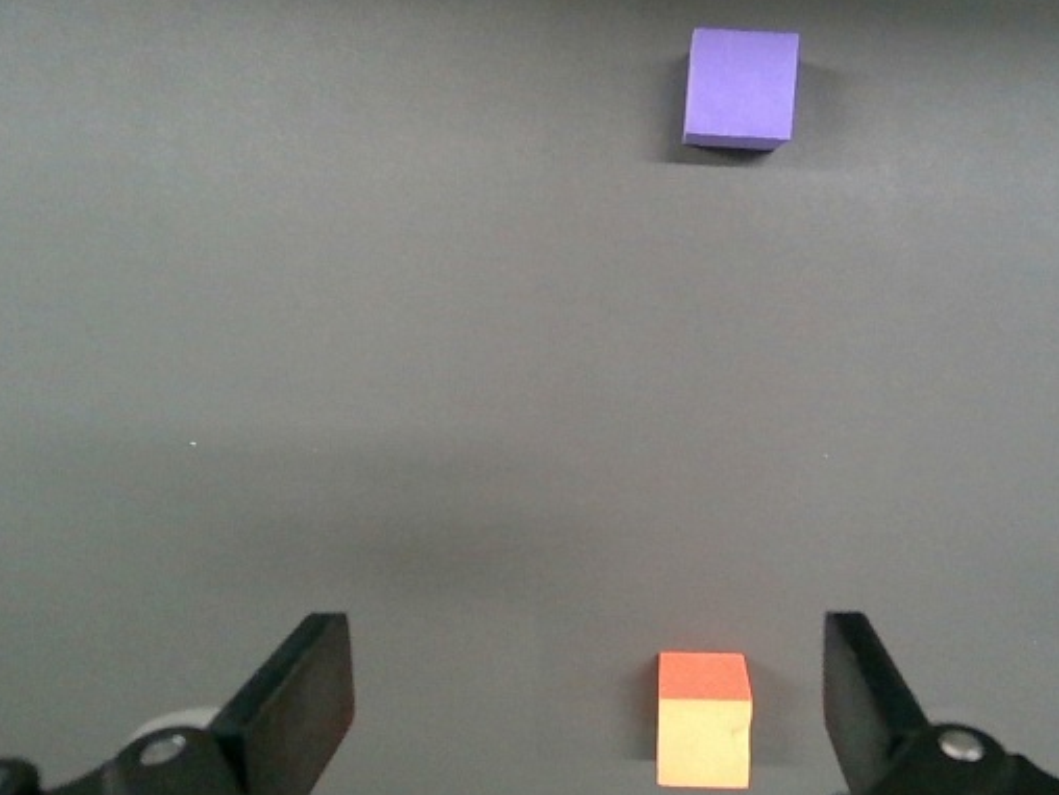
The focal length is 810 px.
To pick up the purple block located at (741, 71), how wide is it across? 6.0 cm
